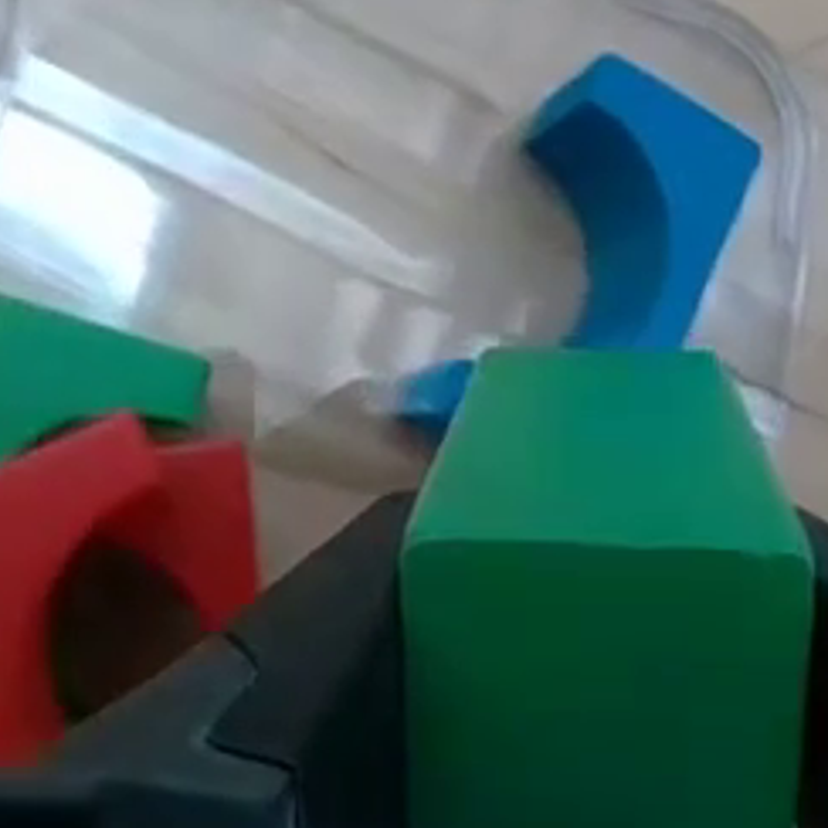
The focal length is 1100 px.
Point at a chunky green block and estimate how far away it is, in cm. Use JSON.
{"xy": [602, 571], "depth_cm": 7.9}
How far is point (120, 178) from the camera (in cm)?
17.3
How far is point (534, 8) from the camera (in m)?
0.196
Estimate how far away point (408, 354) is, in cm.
18.6
